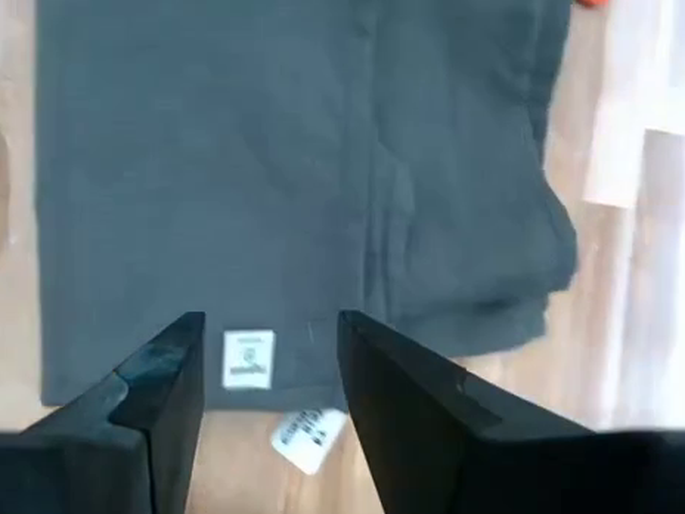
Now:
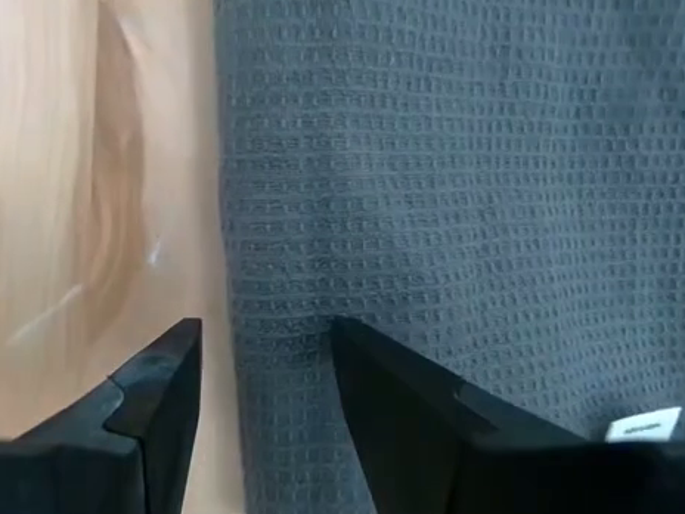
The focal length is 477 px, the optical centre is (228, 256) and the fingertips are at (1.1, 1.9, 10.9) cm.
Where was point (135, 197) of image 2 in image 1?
[5, 210]
